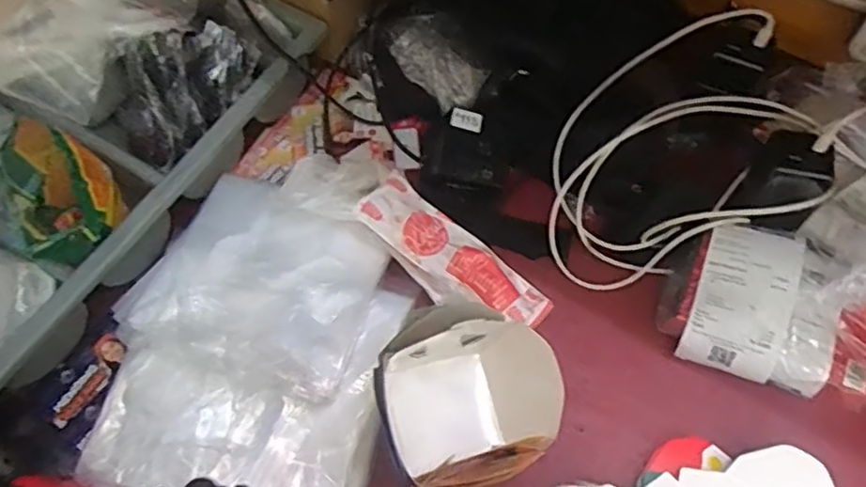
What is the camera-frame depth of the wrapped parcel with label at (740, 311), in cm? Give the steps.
Opposite edges: (663, 288), (836, 339)
Real size across the view ≈ 16.9 cm
Size in pixels = √((836 - 663)² + (339 - 288)²) = 180 px
Focal length ≈ 650 px
Depth = focal length × real size / size in pixels = 650 × 16.9 / 180 = 61.0 cm
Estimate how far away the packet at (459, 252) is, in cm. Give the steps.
Opposite edges: (373, 190), (534, 327)
Real size across the view ≈ 20.4 cm
Size in pixels = √((534 - 373)² + (327 - 190)²) = 211 px
Depth = focal length × real size / size in pixels = 650 × 20.4 / 211 = 62.8 cm
